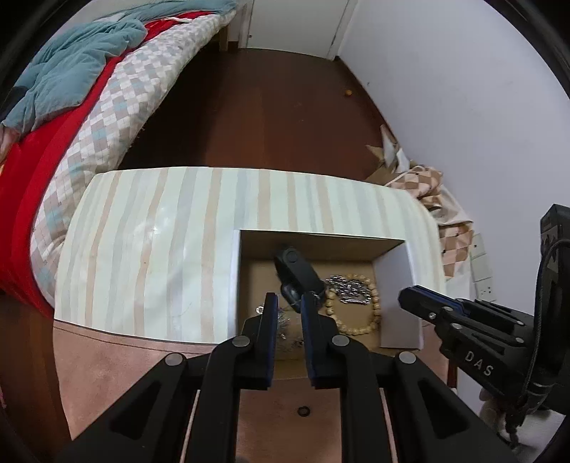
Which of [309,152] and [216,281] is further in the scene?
[309,152]

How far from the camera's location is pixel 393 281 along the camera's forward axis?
225mm

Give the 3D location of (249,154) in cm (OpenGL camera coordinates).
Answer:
(-15.8, 36.9, -86.6)

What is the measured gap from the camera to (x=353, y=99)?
1.264m

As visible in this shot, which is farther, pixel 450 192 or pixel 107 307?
pixel 450 192

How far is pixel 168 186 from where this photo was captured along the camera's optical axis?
9.93 inches

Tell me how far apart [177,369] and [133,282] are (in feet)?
0.647

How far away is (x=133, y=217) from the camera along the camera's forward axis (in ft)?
0.741

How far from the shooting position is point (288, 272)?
19.6cm

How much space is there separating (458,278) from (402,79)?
3.560 ft

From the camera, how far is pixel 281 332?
215 millimetres

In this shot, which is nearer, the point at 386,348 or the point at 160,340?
the point at 160,340

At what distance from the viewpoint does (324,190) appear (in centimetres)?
29.7

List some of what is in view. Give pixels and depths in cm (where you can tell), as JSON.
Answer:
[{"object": "chunky silver chain", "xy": [347, 287]}, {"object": "open box", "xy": [395, 303]}, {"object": "pink cloth", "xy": [107, 356]}, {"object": "wooden bead bracelet", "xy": [356, 329]}, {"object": "dark ring", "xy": [303, 410]}, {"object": "striped cloth", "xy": [150, 249], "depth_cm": 21.7}]

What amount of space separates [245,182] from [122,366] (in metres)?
0.277

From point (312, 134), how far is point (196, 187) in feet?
2.998

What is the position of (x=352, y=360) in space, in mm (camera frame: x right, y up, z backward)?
(23, -41, -65)

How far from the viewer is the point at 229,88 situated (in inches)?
41.21
